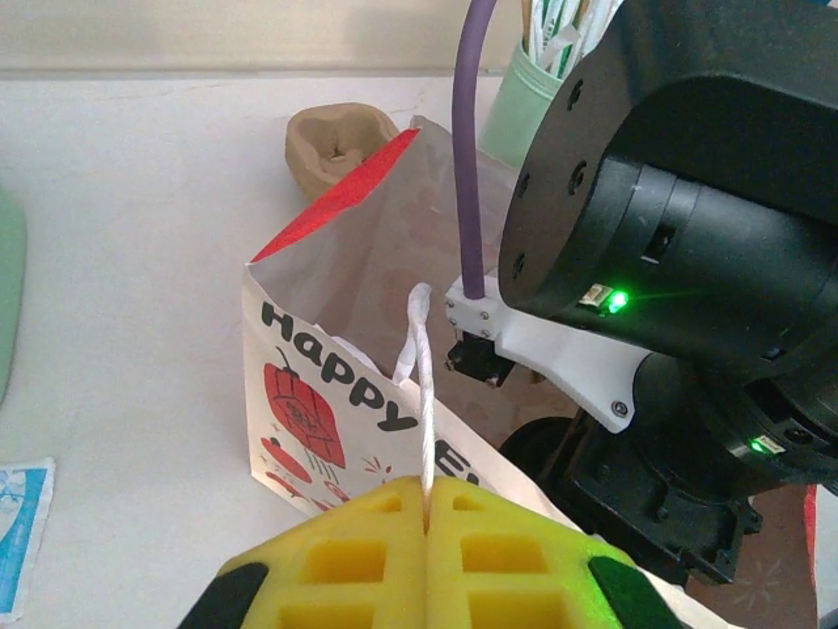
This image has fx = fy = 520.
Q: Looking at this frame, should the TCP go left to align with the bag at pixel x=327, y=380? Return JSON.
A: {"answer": true}
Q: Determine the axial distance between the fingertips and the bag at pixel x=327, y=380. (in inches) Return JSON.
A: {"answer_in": 3.2}
